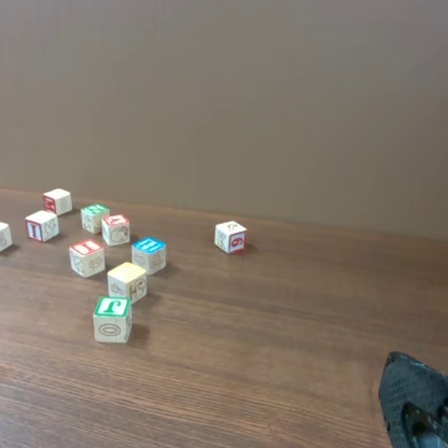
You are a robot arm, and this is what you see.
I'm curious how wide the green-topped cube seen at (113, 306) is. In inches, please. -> 1.3 inches
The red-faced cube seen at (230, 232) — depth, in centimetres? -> 51.7 centimetres
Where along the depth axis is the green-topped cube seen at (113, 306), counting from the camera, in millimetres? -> 365 millimetres
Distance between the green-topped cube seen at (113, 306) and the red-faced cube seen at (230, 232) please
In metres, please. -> 0.205 metres
